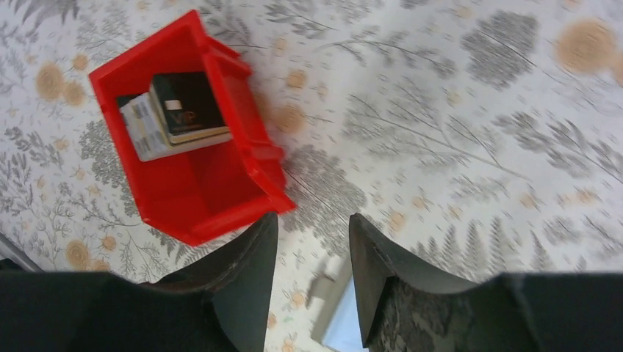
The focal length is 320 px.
Check whether the red bin at pixel [206, 190] measures more than 72 millimetres from side to side. Answer yes or no. yes
I'm curious how long the red bin at pixel [206, 190] is. 186 millimetres
